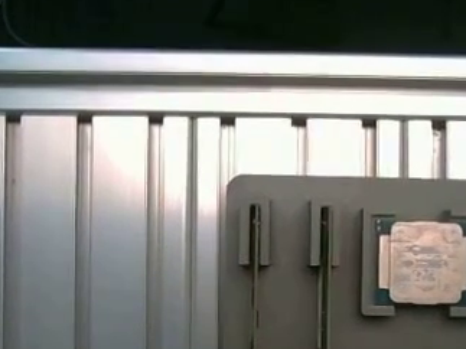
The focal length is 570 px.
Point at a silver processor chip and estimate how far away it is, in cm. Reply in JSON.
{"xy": [427, 253], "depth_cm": 29.9}
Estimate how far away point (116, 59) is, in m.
0.316
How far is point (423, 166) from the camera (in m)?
0.322
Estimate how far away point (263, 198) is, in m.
0.292
